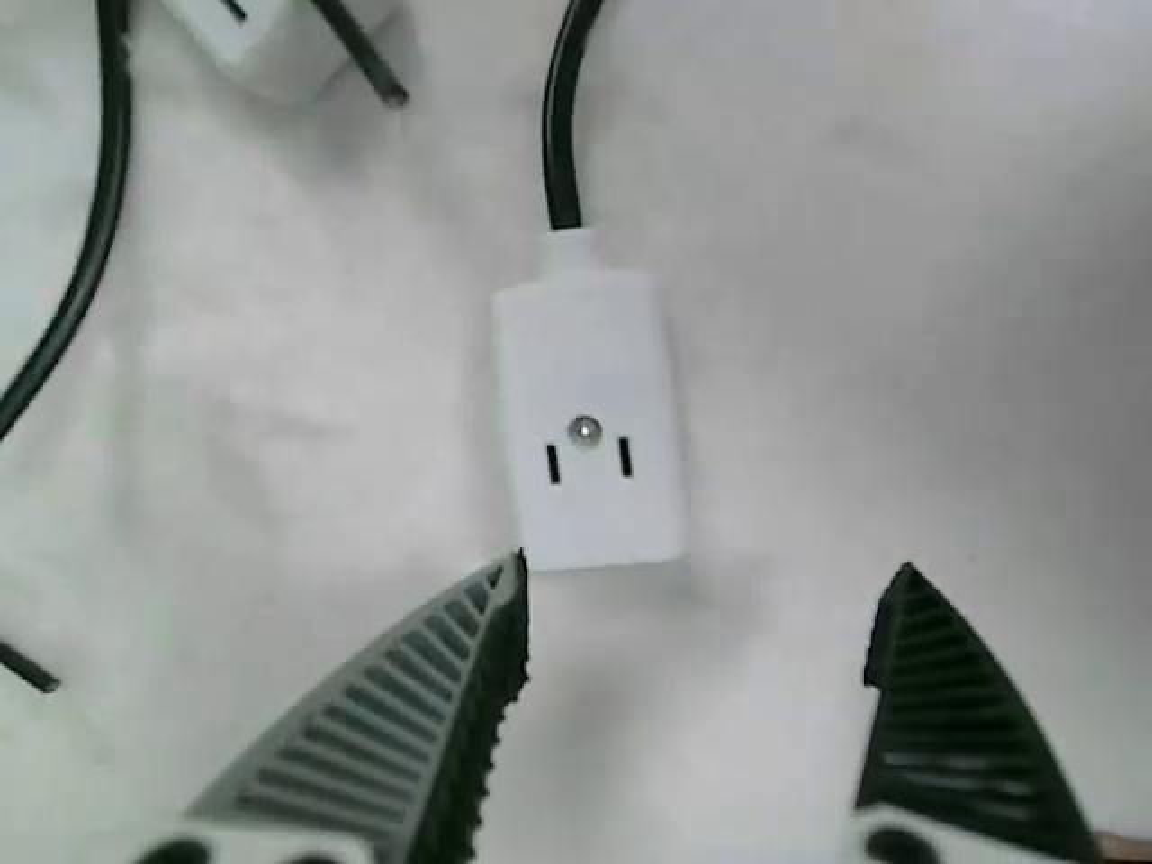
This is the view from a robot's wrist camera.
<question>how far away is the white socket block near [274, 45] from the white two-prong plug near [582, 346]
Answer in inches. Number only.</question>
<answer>2.7</answer>
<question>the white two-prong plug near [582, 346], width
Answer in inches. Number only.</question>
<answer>1.2</answer>
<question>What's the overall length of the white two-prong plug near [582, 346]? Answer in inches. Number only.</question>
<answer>2.4</answer>
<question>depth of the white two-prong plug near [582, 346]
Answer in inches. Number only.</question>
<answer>5.7</answer>
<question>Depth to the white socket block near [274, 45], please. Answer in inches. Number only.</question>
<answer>5.0</answer>
